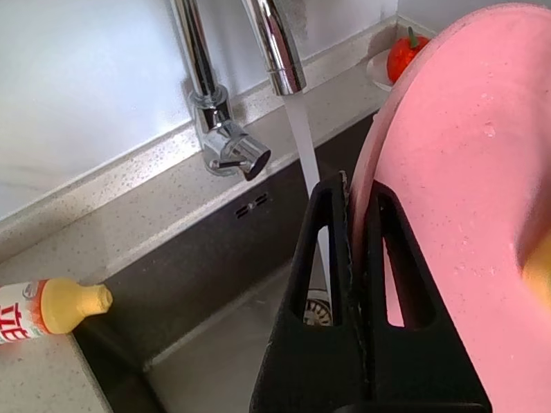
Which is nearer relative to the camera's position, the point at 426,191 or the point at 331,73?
the point at 426,191

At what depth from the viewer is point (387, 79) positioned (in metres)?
0.590

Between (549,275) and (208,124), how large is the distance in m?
0.367

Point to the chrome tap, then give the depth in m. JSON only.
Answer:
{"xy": [268, 32], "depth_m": 0.274}

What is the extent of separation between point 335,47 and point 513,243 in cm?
45.5

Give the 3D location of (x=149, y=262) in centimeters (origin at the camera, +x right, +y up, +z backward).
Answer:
(-13.5, -6.0, -49.4)

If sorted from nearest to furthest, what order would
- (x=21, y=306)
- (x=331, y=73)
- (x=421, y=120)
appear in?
(x=421, y=120)
(x=21, y=306)
(x=331, y=73)

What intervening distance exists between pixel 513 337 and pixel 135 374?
0.501 meters

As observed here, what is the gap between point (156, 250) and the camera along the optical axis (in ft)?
1.601

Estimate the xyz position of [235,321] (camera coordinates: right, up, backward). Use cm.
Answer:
(-5.6, -16.3, -64.9)

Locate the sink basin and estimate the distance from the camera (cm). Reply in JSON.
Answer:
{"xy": [221, 371], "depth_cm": 61.2}

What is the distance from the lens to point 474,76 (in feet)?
0.566

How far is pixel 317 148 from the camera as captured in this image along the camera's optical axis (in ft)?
1.810

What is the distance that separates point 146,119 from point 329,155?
0.738 feet

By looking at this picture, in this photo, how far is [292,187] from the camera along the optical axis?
1.877ft

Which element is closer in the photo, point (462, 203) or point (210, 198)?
point (462, 203)

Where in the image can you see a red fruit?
(403, 56)

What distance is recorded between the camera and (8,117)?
1.362ft

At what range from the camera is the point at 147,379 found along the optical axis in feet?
1.979

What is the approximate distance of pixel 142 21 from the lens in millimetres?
429
